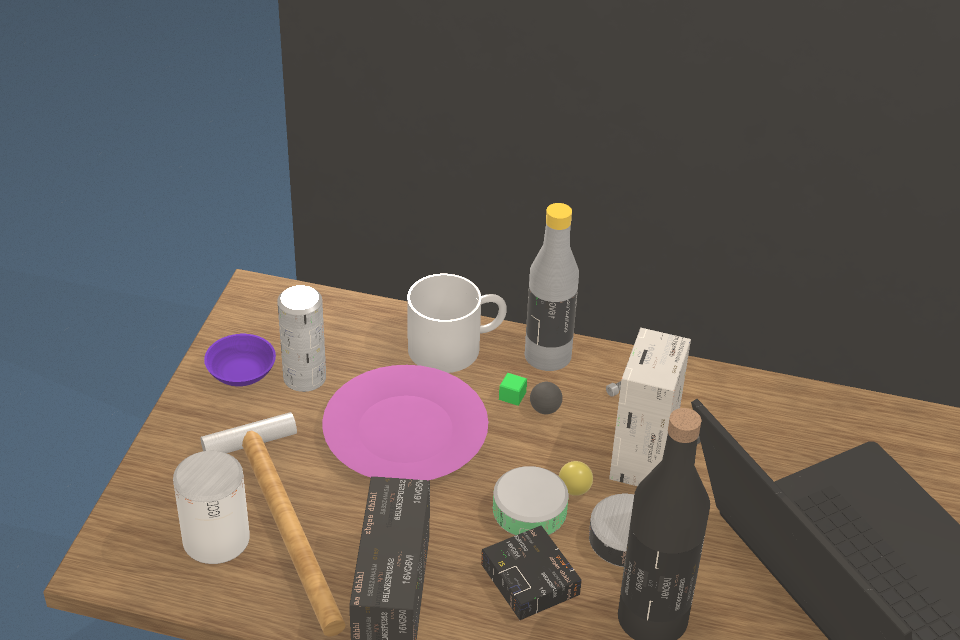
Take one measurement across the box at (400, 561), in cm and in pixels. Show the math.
Actual size ~ 6.9 cm
Endpoints: (358, 556), (425, 564)
Size in pixels = sqrt((425 - 358)**2 + (564 - 556)**2) = 67 px
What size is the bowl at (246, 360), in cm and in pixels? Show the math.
Actual size ~ 8.6 cm
Endpoints: (204, 360), (274, 360)
Size in pixels = 274 - 204 = 70 px
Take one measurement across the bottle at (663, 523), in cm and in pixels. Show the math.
Actual size ~ 7.4 cm
Endpoints: (631, 519), (705, 530)
Size in pixels = sqrt((705 - 631)**2 + (530 - 519)**2) = 75 px
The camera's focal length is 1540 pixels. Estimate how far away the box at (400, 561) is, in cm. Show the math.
Distance from the camera = focal length * actual size / size in pixels = 1540 * 6.9 / 67 = 158.6 cm
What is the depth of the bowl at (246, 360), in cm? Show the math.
Distance from the camera = focal length * actual size / size in pixels = 1540 * 8.6 / 70 = 189.2 cm
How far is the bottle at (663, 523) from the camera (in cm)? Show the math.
Distance from the camera = focal length * actual size / size in pixels = 1540 * 7.4 / 75 = 151.9 cm
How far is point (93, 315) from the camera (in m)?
3.051
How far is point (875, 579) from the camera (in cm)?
169.3
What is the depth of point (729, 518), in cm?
174.5
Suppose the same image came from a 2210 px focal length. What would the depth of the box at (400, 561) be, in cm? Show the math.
Distance from the camera = focal length * actual size / size in pixels = 2210 * 6.9 / 67 = 227.6 cm
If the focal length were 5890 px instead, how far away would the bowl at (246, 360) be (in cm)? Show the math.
Distance from the camera = focal length * actual size / size in pixels = 5890 * 8.6 / 70 = 723.6 cm
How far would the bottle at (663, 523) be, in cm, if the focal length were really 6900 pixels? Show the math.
Distance from the camera = focal length * actual size / size in pixels = 6900 * 7.4 / 75 = 680.8 cm
